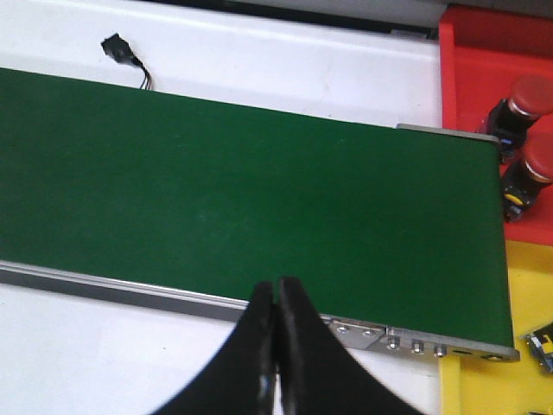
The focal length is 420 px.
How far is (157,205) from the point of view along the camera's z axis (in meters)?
0.290

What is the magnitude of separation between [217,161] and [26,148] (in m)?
0.136

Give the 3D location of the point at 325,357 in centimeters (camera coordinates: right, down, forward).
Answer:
(0.9, 2.8, 7.6)

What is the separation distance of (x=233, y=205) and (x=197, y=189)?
1.10 inches

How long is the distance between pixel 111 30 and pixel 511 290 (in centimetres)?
45.6

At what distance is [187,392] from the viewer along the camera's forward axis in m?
0.066

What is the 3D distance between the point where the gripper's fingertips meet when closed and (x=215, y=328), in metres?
0.222

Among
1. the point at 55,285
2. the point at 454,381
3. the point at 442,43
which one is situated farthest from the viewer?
the point at 442,43

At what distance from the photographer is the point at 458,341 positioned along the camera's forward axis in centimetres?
25.4

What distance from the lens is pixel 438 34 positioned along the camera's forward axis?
46.6cm

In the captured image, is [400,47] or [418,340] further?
[400,47]

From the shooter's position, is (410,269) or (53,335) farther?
(53,335)

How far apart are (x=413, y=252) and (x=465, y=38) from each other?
0.919 feet

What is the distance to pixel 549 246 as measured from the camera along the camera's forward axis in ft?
1.068

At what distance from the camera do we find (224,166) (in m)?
0.305

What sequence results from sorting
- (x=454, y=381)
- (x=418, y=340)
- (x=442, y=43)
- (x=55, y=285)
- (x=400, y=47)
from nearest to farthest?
(x=418, y=340) → (x=454, y=381) → (x=55, y=285) → (x=442, y=43) → (x=400, y=47)

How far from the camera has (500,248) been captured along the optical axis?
28.3 centimetres

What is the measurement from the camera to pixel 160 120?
12.59 inches

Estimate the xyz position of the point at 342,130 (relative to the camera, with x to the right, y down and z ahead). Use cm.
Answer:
(5.2, -5.0, 32.0)

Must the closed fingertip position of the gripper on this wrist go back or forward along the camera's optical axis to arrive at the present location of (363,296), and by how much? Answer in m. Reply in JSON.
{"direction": "forward", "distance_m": 0.149}

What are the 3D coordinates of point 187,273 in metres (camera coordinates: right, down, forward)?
(-0.055, 0.048, 0.269)

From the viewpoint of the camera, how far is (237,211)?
0.949 feet

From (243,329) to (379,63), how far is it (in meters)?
0.413

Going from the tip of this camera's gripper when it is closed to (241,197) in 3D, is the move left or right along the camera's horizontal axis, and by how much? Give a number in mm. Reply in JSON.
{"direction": "left", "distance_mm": 25}

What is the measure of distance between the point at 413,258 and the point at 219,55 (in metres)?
0.293

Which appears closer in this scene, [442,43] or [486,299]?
[486,299]

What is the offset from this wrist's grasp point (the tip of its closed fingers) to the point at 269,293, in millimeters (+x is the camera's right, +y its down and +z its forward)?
(-4, -9, -13)
